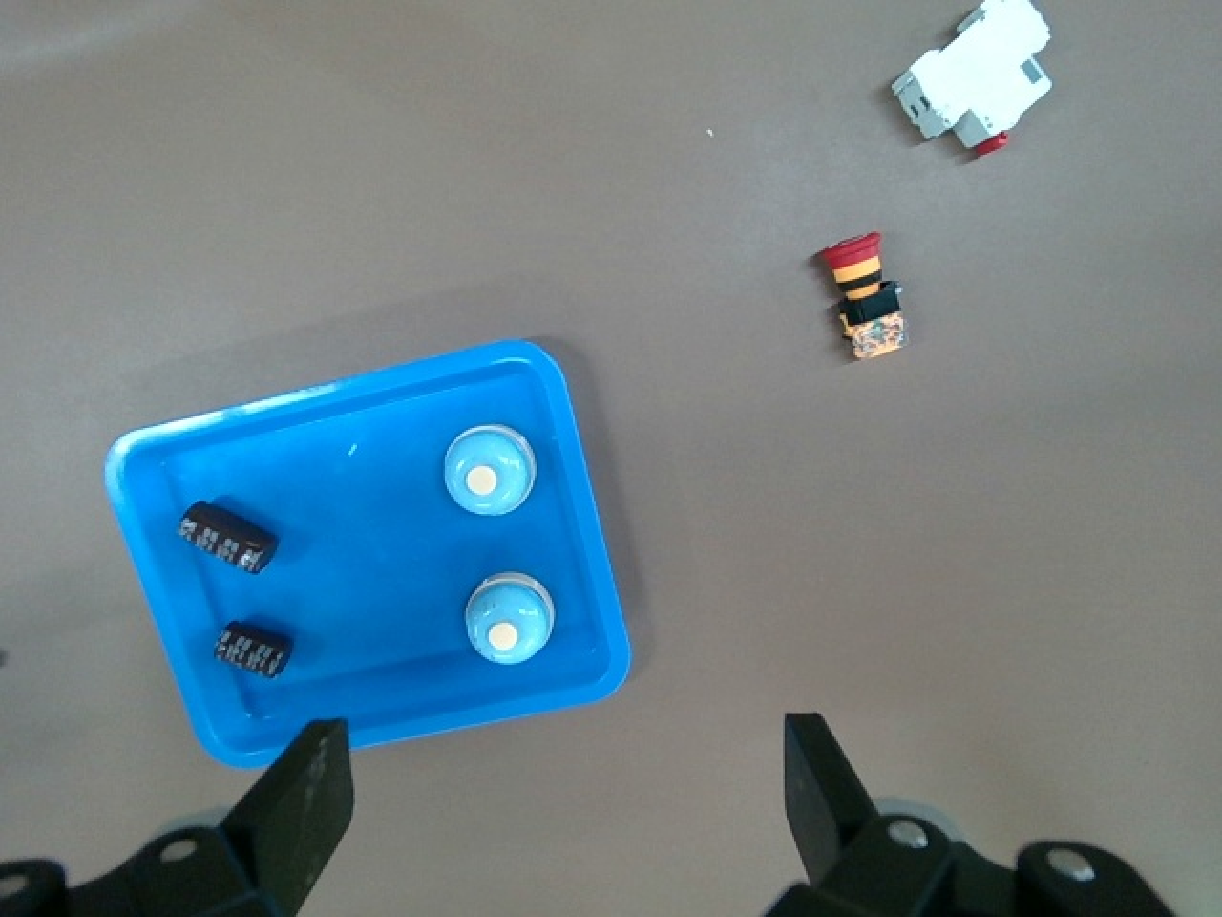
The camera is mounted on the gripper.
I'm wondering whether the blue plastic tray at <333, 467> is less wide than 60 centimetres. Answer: yes
